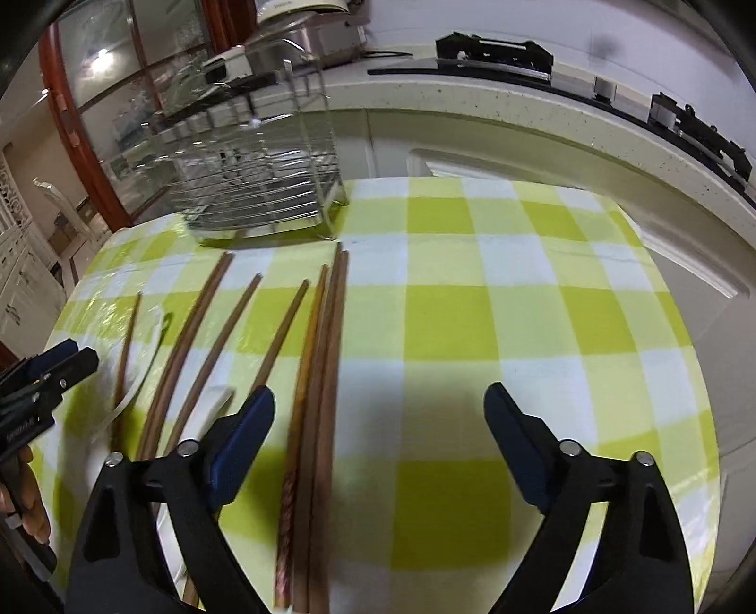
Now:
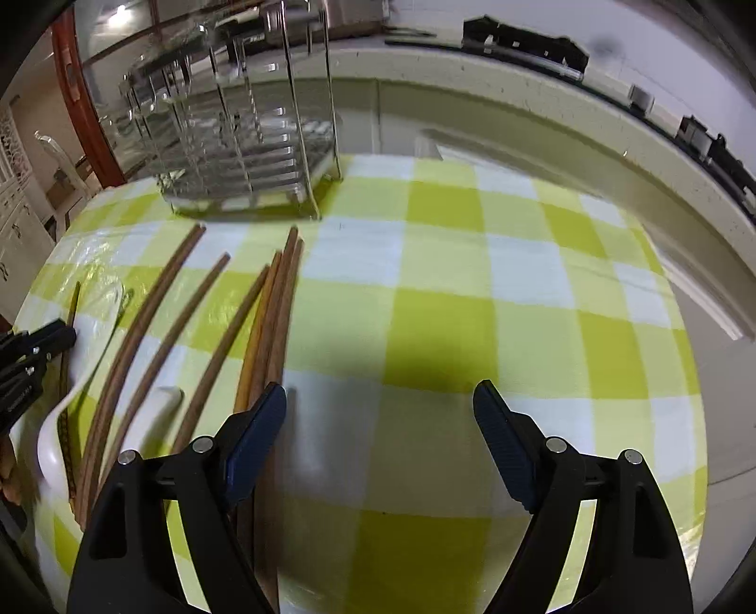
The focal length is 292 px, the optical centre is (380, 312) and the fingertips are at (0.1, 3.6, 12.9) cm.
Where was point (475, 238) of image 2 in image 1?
[467, 238]
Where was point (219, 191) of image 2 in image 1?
[243, 221]
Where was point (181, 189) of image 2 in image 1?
[207, 223]
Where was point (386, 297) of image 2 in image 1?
[398, 294]
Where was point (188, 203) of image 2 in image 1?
[216, 234]
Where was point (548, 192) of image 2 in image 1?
[527, 191]
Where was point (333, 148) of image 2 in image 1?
[338, 176]
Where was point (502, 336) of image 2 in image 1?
[497, 314]
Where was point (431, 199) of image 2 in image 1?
[426, 211]
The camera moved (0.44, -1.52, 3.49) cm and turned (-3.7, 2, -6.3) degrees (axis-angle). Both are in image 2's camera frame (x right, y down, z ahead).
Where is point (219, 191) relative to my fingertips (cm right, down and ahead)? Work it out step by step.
Same point in image 1: (243, 221)
Lens distortion: too large to triangulate
Estimated depth ≈ 17.1 cm
Right of the camera ≈ -11.3 cm
Down from the camera ≈ -8.6 cm
From the fingertips = (right, down, depth) − fingertips = (-11.3, -8.6, 17.1) − (0.1, 3.6, 12.9) = (-11.4, -12.2, 4.2) cm
Is that point where the fingertips would close? no
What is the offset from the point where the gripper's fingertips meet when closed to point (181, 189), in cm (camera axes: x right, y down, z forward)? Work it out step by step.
Same point in image 1: (207, 223)
Lens distortion: too large to triangulate
Estimated depth ≈ 17.9 cm
Right of the camera ≈ -15.9 cm
Down from the camera ≈ -9.8 cm
From the fingertips = (right, down, depth) − fingertips = (-15.9, -9.8, 17.9) − (0.1, 3.6, 12.9) = (-16.0, -13.4, 5.0) cm
Is that point where the fingertips would close? no
